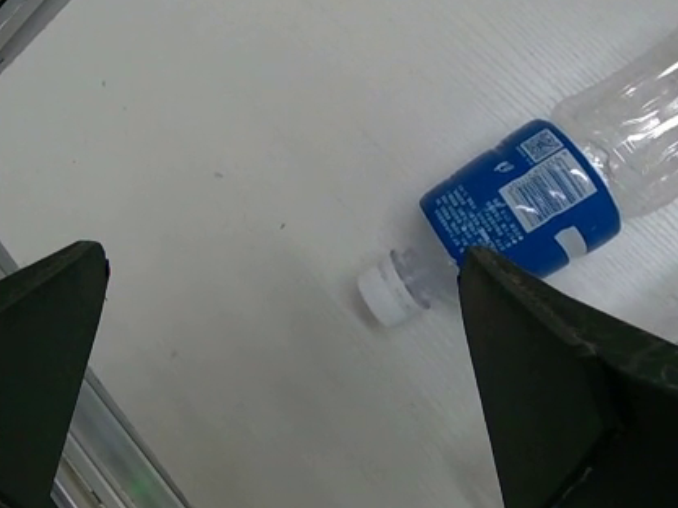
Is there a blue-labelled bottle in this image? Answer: yep
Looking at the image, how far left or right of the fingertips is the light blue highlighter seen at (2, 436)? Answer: This photo doesn't show any light blue highlighter.
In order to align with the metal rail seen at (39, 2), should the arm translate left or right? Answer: left
